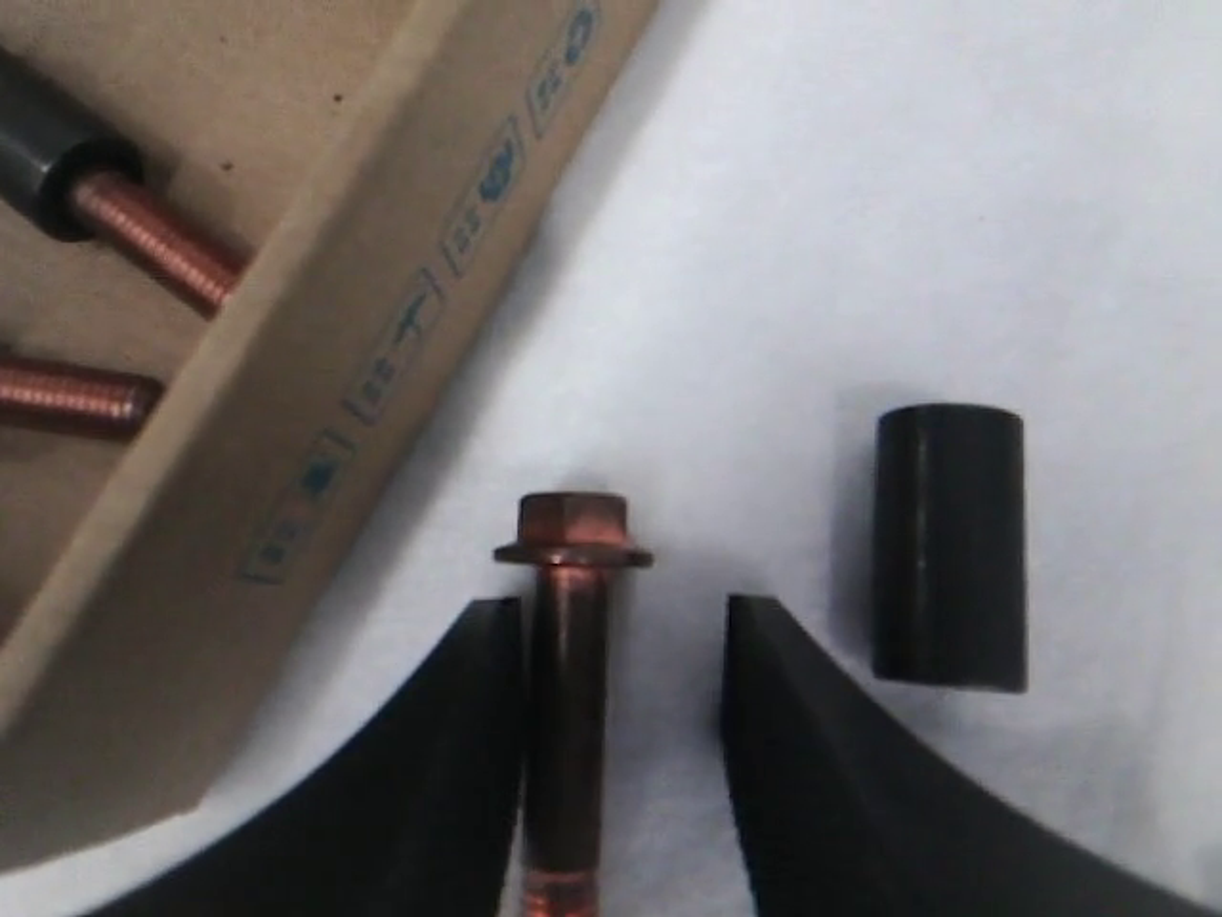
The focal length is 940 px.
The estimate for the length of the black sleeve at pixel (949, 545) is 3.4 cm.
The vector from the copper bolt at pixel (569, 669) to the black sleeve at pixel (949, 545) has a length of 4.9 cm.
